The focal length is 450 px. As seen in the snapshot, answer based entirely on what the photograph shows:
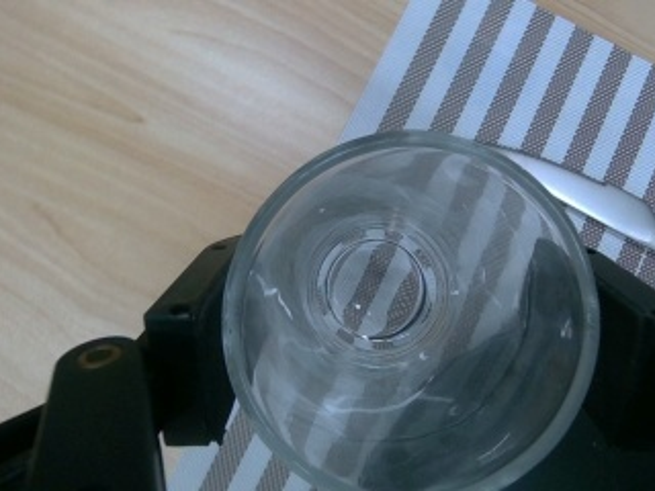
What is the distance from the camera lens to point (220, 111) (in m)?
0.217

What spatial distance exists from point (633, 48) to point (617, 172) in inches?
2.70

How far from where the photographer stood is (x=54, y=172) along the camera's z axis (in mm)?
214

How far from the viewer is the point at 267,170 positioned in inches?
8.47

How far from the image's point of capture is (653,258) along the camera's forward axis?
0.212 metres

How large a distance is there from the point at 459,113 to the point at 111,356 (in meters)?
0.197

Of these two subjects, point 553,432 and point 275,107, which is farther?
point 275,107

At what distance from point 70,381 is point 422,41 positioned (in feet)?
0.710

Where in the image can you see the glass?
(410, 328)

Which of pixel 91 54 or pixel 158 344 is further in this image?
pixel 91 54

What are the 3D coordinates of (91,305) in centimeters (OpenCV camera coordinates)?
(-10.8, 2.8, 20.9)

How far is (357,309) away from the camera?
0.182 meters

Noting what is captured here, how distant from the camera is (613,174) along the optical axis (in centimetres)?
21.6

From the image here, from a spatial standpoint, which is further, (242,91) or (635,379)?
(242,91)

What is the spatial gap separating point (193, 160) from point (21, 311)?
0.339 feet

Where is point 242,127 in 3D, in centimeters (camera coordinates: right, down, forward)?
(-4.1, -5.7, 21.7)

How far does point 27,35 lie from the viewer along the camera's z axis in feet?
0.720

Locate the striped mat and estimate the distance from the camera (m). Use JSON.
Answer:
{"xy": [574, 113], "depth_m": 0.219}

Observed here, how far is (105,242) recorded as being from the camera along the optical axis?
212mm
